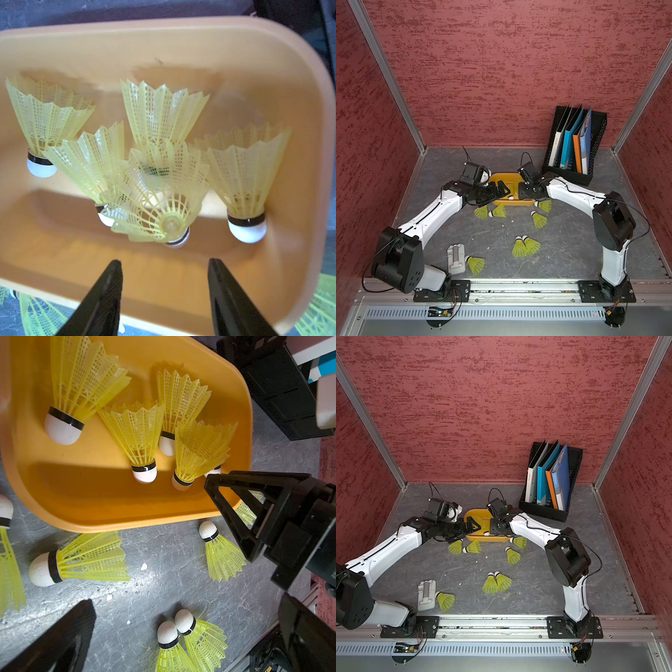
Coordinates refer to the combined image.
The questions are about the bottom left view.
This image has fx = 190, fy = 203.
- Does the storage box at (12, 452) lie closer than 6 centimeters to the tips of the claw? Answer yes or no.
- no
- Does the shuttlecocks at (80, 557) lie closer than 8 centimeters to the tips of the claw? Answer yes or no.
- no
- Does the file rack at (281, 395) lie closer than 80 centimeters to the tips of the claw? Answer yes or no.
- yes
